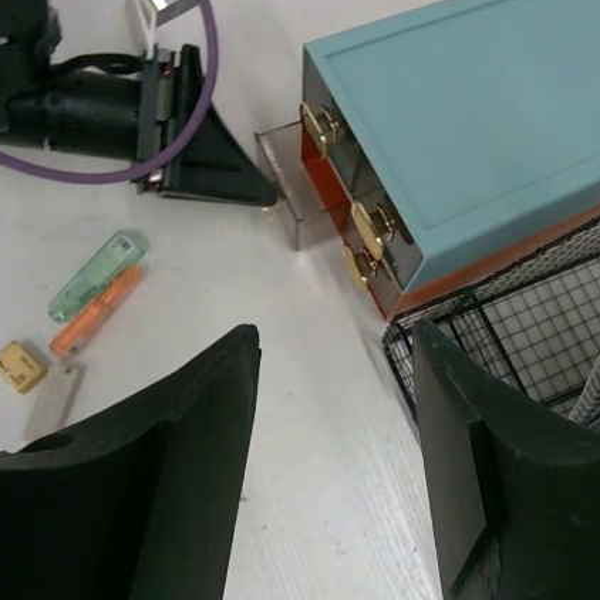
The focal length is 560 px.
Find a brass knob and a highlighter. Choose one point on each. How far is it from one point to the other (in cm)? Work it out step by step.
Brass knob: pixel (360, 265), depth ≈ 41.3 cm
Highlighter: pixel (94, 314), depth ≈ 40.8 cm
Offset across the image ≈ 19.7 cm
Depth offset = 41.3 − 40.8 = 0.5 cm
Distance = √(offset across the image² + depth offset²) = √(19.7² + 0.5²) = 19.7 cm
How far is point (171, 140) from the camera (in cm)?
35.9
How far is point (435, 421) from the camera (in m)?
0.108
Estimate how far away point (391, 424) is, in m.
0.421
